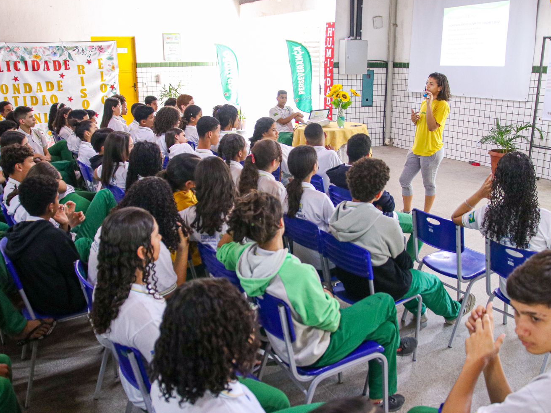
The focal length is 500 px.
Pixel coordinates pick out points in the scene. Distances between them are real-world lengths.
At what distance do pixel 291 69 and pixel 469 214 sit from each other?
6052 mm

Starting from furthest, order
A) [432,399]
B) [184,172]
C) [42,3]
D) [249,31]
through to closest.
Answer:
[249,31] → [42,3] → [184,172] → [432,399]

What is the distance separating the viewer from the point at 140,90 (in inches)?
339

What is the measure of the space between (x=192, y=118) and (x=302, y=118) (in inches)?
69.9

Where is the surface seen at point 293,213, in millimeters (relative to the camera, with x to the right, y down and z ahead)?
(115, 46, 3105)

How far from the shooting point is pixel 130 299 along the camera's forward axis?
1710 mm

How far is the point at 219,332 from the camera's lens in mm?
1190

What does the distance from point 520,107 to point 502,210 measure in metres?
5.02

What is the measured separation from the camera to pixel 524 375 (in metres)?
2.63

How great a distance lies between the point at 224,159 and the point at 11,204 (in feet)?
5.19

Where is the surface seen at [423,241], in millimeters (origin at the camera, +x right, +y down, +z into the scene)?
(946, 222, 3148)

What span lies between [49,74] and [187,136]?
3.46 meters

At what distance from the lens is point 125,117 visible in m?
8.42

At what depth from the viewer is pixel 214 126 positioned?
4.38 meters

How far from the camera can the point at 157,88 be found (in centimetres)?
872

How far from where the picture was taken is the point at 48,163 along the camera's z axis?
3335 mm

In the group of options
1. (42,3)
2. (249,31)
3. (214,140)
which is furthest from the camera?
(249,31)

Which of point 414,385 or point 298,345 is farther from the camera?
point 414,385

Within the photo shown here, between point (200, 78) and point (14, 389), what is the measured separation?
23.7ft

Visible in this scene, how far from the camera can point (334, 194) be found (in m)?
3.88

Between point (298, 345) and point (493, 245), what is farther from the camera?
point (493, 245)

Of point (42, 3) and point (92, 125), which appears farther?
point (42, 3)

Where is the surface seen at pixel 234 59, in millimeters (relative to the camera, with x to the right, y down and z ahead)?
(-740, -2690, 9139)
